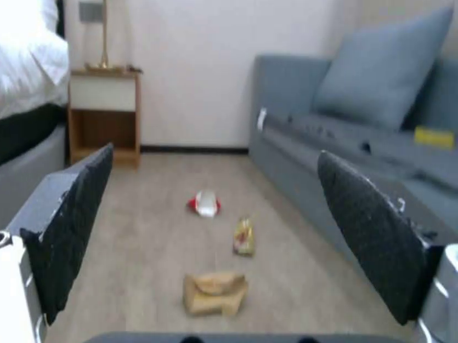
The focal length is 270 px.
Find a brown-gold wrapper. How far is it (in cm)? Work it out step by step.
Location: (243, 236)
Endpoints: (233, 237), (254, 237)
Size in pixels = 254 − 233 = 21 px
Physical size ≈ 7.8 cm
Distance from the camera = focal length × physical size / size in pixels = 270 × 7.8 / 21 = 100.3 cm
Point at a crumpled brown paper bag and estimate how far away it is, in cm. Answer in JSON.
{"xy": [214, 293], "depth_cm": 73.8}
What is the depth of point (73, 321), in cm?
66.9
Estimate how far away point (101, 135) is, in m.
1.848
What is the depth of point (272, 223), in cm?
117.2
